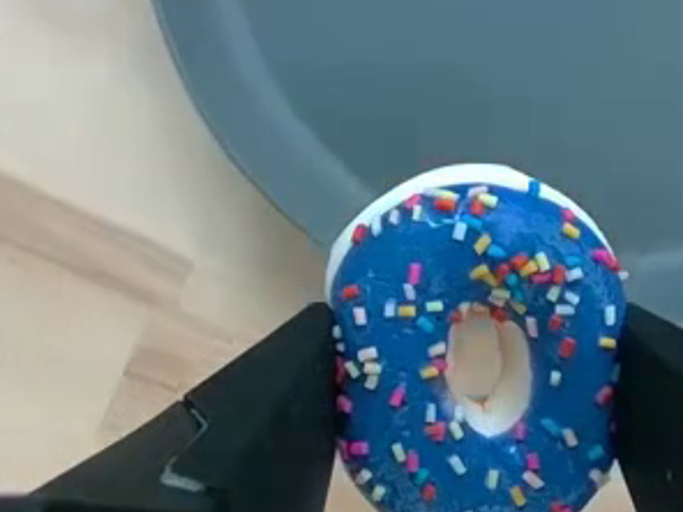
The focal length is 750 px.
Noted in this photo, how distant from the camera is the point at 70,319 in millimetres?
202

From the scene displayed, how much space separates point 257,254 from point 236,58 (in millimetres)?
49

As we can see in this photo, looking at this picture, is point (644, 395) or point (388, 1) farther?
point (388, 1)

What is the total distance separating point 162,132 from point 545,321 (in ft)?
0.41

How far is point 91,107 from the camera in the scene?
192mm

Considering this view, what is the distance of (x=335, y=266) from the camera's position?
0.10m

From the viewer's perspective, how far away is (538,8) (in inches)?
6.69

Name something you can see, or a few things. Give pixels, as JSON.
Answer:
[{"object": "blue sprinkled donut", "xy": [478, 354]}]

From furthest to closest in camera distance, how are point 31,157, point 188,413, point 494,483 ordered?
point 31,157 > point 494,483 > point 188,413

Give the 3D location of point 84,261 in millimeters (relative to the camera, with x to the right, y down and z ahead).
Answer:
(-65, 1, 199)

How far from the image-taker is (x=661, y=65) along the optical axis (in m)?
0.17

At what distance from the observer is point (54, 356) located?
0.20 meters

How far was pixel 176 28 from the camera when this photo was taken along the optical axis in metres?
0.17

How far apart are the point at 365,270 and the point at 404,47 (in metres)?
0.10

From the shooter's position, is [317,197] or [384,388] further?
[317,197]

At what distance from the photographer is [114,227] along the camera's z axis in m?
0.20

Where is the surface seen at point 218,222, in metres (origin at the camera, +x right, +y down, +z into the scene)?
(-0.030, -0.009, 0.192)
